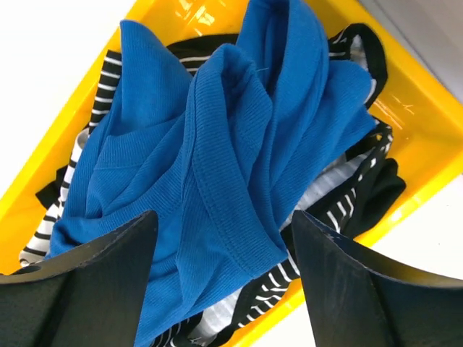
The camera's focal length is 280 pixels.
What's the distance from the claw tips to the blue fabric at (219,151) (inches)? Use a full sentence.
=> Measured at the fingertips, my distance to the blue fabric is 1.3 inches.
